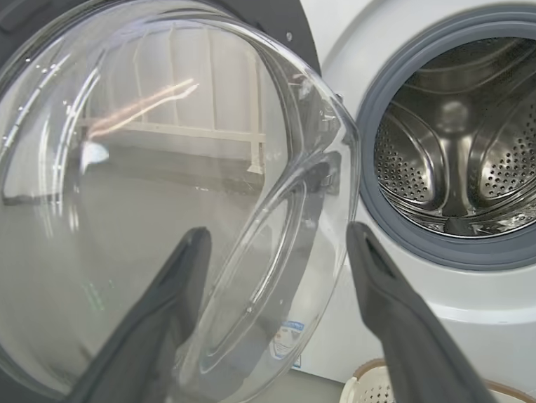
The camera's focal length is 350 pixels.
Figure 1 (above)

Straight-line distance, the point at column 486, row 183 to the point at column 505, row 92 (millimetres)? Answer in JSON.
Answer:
{"result_mm": 190}
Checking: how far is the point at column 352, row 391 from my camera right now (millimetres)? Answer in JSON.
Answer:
{"result_mm": 488}
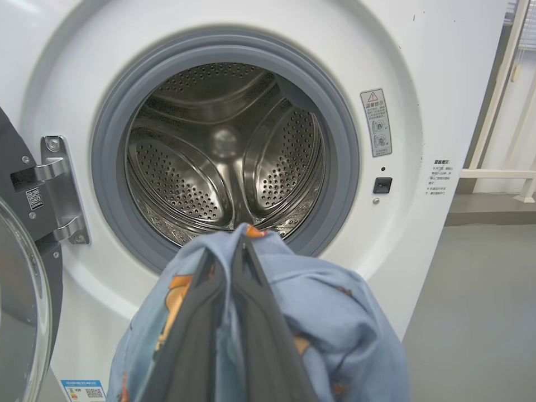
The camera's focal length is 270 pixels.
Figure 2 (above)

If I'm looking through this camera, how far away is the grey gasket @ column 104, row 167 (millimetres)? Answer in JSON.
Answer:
{"result_mm": 291}
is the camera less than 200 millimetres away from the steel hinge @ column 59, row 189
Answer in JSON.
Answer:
{"result": false}
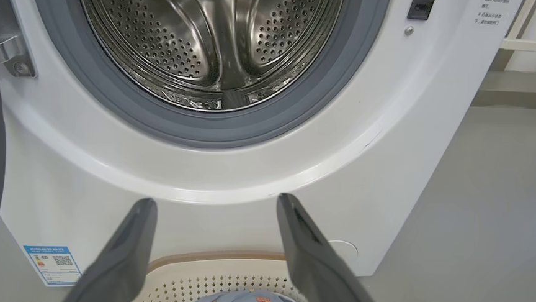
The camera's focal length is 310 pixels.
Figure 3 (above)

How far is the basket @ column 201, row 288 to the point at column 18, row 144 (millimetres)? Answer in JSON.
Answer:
{"result_mm": 311}
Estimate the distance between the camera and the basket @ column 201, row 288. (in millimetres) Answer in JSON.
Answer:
{"result_mm": 448}
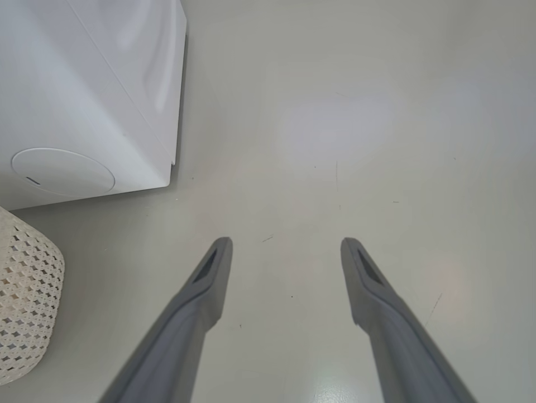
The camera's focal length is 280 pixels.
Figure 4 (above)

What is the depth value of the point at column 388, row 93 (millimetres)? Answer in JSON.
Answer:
{"result_mm": 432}
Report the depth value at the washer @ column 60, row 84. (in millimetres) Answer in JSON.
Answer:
{"result_mm": 219}
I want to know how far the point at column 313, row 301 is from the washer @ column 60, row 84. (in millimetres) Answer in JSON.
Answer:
{"result_mm": 310}
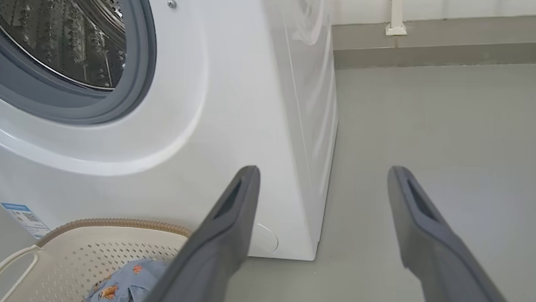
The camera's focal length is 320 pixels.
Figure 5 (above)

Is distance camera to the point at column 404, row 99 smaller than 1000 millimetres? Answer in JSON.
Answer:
{"result": true}
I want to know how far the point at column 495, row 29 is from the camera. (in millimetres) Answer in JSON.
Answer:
{"result_mm": 965}
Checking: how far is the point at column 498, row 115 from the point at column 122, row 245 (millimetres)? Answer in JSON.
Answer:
{"result_mm": 844}
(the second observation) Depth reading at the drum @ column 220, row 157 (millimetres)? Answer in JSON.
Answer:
{"result_mm": 619}
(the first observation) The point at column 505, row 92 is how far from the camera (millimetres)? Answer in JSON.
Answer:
{"result_mm": 601}
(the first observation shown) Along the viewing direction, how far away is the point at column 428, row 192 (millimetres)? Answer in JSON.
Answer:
{"result_mm": 740}
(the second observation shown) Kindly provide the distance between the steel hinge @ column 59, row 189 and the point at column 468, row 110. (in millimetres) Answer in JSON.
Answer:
{"result_mm": 465}
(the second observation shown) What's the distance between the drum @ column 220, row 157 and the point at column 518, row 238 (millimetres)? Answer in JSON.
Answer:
{"result_mm": 1344}
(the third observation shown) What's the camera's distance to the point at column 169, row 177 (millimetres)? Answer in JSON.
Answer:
{"result_mm": 381}
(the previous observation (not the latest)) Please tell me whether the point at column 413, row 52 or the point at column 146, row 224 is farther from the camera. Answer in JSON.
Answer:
{"result": "point at column 413, row 52"}
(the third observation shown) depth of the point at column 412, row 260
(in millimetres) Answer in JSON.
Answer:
{"result_mm": 630}
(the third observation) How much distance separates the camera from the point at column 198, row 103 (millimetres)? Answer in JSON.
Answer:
{"result_mm": 356}
